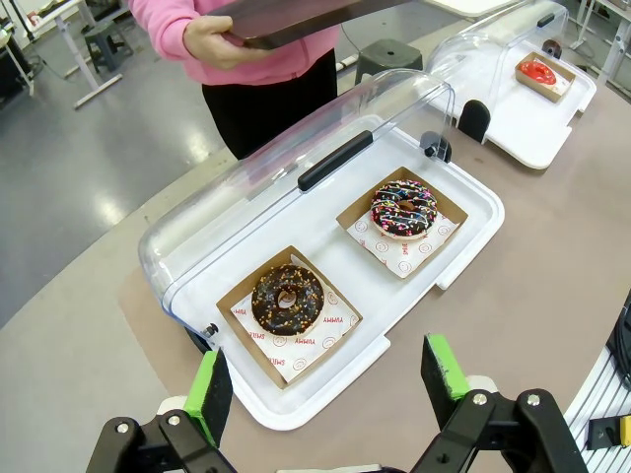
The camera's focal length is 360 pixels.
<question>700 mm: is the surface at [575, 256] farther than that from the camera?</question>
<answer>no</answer>
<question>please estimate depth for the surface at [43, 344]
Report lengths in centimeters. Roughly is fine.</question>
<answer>139</answer>
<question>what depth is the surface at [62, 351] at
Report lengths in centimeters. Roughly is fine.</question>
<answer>137</answer>
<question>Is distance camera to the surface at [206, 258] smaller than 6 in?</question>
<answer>no</answer>
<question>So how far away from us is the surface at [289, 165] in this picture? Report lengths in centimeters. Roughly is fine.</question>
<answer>34</answer>
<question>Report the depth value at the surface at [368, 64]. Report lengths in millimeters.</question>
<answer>1597</answer>
